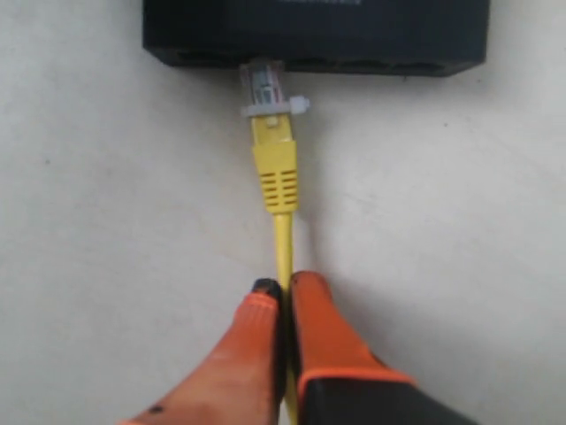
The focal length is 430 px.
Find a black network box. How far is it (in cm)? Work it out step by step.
Location: (393, 37)
Endpoints: (143, 38), (486, 38)
Size in the image = 486 - 143 = 343 px
Real size: about 8.2 cm
Distance = focal length * real size / size in the image = 430 * 8.2 / 343 = 10.3 cm
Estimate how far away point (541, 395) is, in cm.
14.1
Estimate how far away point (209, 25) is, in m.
0.103
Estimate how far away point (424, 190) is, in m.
0.133
